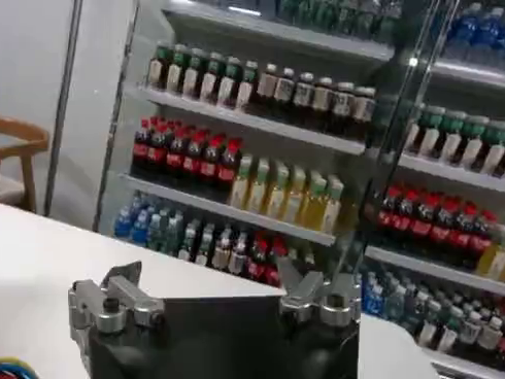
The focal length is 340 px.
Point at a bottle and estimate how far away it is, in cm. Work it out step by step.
Pixel: (228, 89)
Edges: (225, 106), (234, 58)
Apparent size = √((234 − 225)² + (106 − 58)²) = 49 px
Real size ≈ 18.2 cm
Depth = focal length × real size ÷ apparent size = 340 × 18.2 ÷ 49 = 126.3 cm
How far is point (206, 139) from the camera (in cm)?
139.4
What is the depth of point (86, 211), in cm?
213.7
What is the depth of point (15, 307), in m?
0.415
